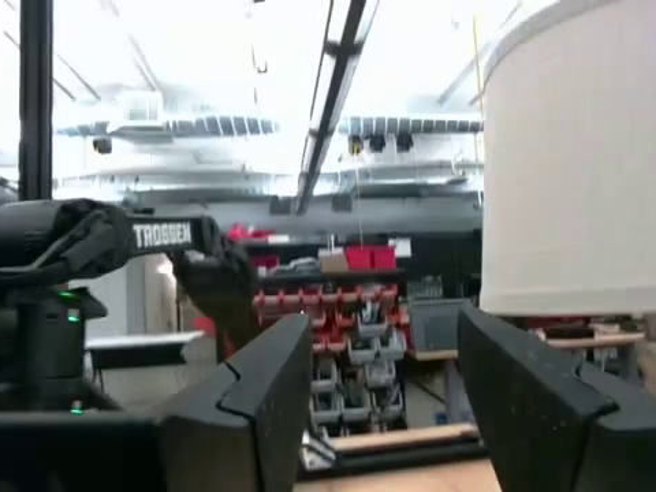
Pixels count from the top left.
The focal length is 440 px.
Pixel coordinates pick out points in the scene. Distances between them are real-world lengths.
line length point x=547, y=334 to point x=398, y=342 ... 1.02 m
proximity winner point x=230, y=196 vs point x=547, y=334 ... Point x=547, y=334
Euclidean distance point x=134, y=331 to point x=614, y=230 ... 4.57 m
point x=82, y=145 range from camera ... 4.42 m
